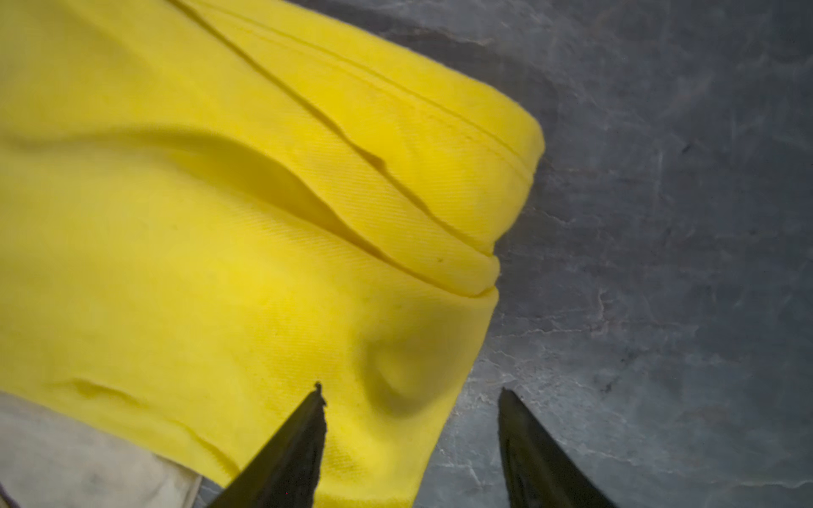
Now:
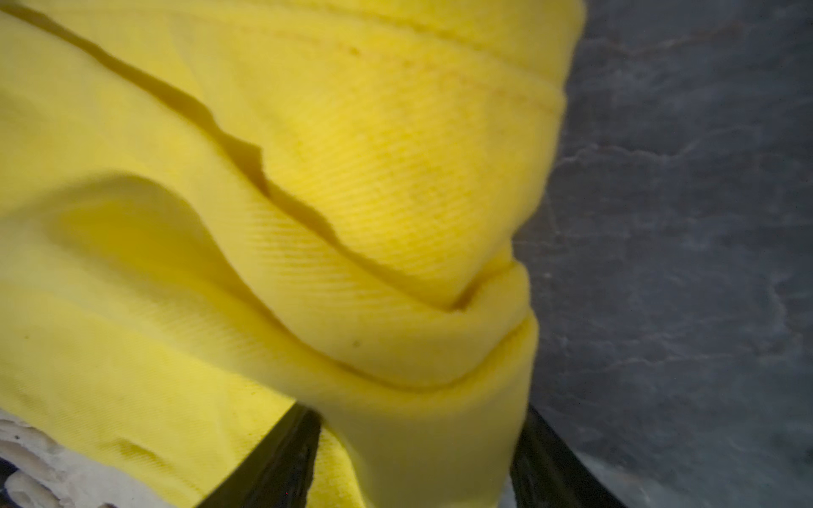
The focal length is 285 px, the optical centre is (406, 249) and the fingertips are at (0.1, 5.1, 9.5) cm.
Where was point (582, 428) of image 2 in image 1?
[504, 374]
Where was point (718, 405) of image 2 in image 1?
[572, 359]
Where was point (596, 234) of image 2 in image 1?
[528, 255]
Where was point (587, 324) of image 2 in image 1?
[516, 306]
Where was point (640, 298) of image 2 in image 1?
[544, 294]
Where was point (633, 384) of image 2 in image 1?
[534, 345]
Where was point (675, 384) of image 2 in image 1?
[554, 346]
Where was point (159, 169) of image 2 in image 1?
[272, 146]
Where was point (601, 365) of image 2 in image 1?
[520, 332]
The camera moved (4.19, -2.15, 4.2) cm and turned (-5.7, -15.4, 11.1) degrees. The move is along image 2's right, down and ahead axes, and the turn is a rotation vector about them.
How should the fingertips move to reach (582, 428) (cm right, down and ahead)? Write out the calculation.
Match in image 1: (504, 374)
Lens distortion: small
With the camera's turn undone = (504, 374) rotated by (5.7, 15.4, -11.1) degrees = (618, 327)
Disparity in y = 327 - 428 = -101 px
Pixels from centre = 327 - 249 = 78 px
Depth = (focal length × move down - pixels from centre × move ahead) / disparity = (285 × (-2.15) - 78 × 4.2) / (-101) = (-612.75 - 327.6) / (-101) = -940.35 / (-101) = 9.3 cm
Right of the camera ≈ 5.8 cm
Down from the camera ≈ 5.5 cm
Offset = (right, down, depth) - fingertips = (5.8, 5.5, 9.3) - (0.1, 5.1, 9.5) = (5.7, 0.4, -0.2) cm
Would closing now pinch that exact spot? no
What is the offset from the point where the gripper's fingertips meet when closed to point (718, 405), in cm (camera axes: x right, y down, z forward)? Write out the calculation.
Match in image 1: (572, 359)
Lens distortion: small
With the camera's turn undone = (572, 359) rotated by (5.7, 15.4, -11.1) degrees = (710, 301)
Disparity in y = 301 - 405 = -104 px
Pixels from centre = 301 - 249 = 52 px
Depth = (focal length × move down - pixels from centre × move ahead) / disparity = (285 × (-2.15) - 52 × 4.2) / (-104) = (-612.75 - 218.4) / (-104) = -831.15 / (-104) = 8.0 cm
Right of the camera ≈ 8.8 cm
Down from the camera ≈ 4.1 cm
Offset = (right, down, depth) - fingertips = (8.8, 4.1, 8.0) - (0.1, 5.1, 9.5) = (8.7, -1.0, -1.5) cm
Would closing now pinch that exact spot? no
